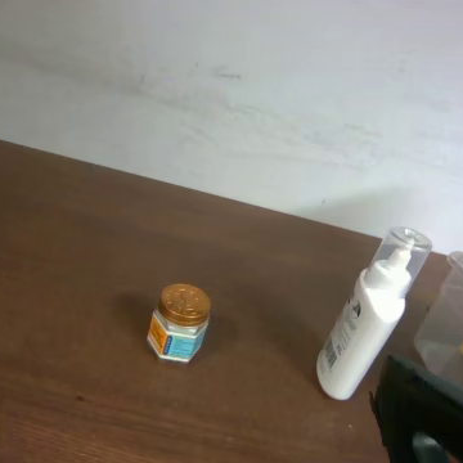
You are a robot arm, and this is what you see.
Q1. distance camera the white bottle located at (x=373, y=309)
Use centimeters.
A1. Looks like 29.0 cm.

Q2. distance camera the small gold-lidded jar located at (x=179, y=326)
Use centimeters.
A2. Looks like 31.2 cm.

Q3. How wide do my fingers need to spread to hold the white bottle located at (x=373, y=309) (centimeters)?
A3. 3.6 cm wide.

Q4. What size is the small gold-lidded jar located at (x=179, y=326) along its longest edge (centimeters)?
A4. It comes to about 6.0 cm.

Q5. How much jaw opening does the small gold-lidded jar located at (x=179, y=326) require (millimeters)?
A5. It measures about 40 mm.

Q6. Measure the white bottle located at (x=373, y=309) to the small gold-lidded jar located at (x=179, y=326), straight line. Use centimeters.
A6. 13.8 cm

